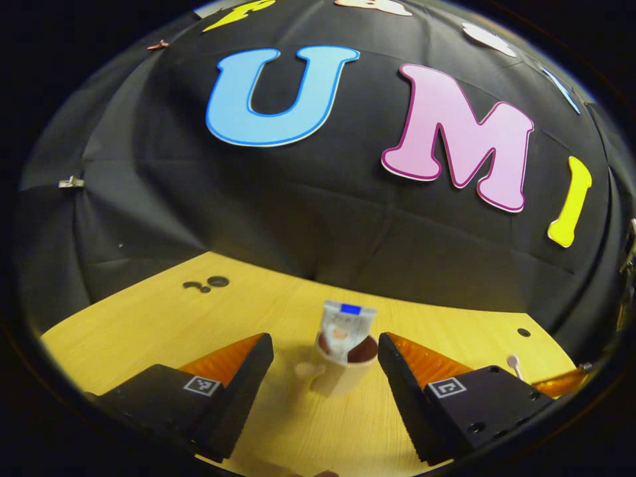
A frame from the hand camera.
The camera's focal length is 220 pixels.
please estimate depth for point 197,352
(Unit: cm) 23.3
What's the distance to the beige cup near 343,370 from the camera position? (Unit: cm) 17.1
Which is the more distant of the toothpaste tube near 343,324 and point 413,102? point 413,102
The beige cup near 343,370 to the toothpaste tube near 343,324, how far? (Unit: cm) 5.9
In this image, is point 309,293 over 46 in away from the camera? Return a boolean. False
